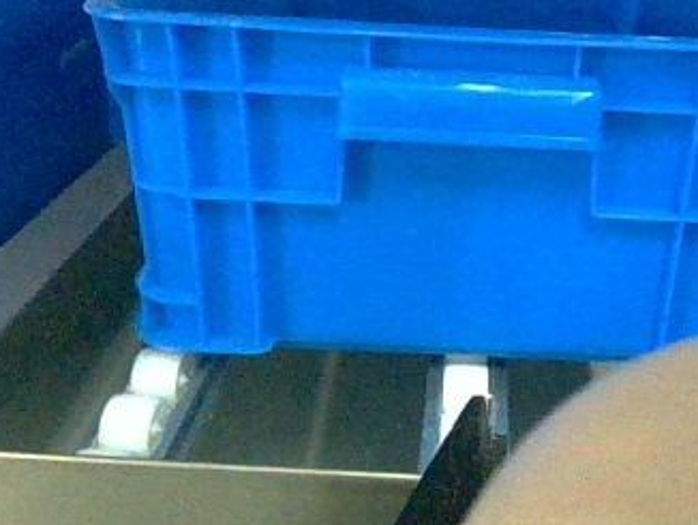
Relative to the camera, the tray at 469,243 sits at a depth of 37.3cm.
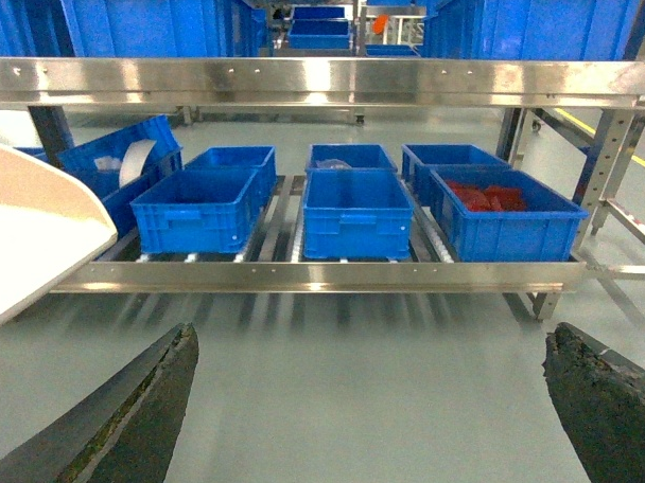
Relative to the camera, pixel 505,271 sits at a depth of 121.8cm.
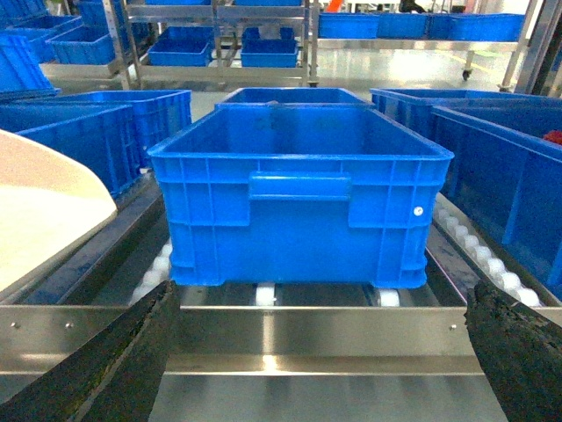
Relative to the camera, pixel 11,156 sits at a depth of 27.9cm.
